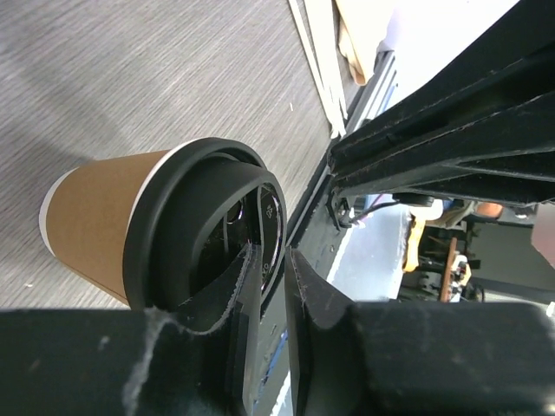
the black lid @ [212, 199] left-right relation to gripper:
left
